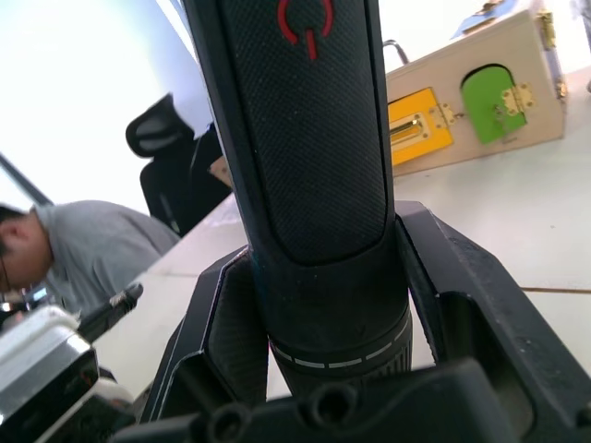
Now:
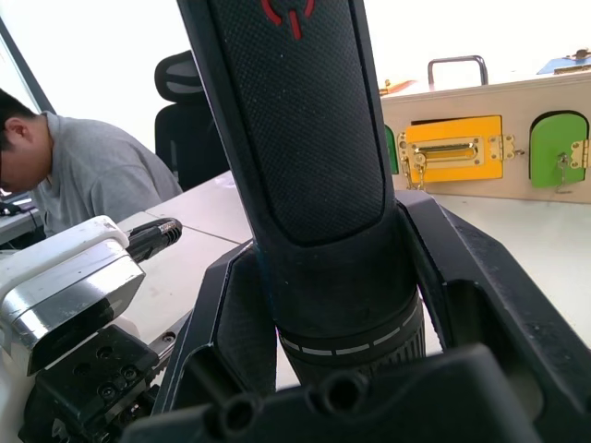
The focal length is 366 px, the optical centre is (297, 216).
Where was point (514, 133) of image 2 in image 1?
[448, 99]
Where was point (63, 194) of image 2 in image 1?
[70, 277]
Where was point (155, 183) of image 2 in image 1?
[152, 241]
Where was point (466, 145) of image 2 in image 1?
[410, 123]
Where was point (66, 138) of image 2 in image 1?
[58, 226]
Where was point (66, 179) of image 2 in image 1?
[68, 263]
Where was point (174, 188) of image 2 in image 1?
[172, 240]
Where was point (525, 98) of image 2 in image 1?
[446, 65]
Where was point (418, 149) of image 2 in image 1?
hidden
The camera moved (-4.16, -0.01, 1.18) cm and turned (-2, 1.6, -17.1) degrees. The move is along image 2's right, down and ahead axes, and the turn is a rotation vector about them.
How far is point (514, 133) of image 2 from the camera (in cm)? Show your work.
Same point in image 1: (448, 99)
Lens distortion: small
Corrected for the turn = (448, 99) rotated by (2, -1.6, 17.1) degrees = (467, 135)
Parallax in x = 467 - 514 = -47 px
Pixels from centre = 467 - 297 = 170 px
Depth = (focal length * move right - pixels from centre * move ahead) / parallax = (366 * (-4.16) - 170 * 1.18) / (-47) = (-1522.56 - 200.6) / (-47) = -1723.16 / (-47) = 36.7 cm
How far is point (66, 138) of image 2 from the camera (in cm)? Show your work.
Same point in image 1: (58, 226)
Lens distortion: small
Corrected for the turn = (58, 226) rotated by (2, -1.6, 17.1) degrees = (52, 140)
Parallax in x = 52 - 66 = -14 px
Pixels from centre = 52 - 297 = -245 px
Depth = (focal length * move right - pixels from centre * move ahead) / parallax = (366 * (-4.16) - (-245) * 1.18) / (-14) = (-1522.56 - (-289.1)) / (-14) = -1233.46 / (-14) = 88.1 cm
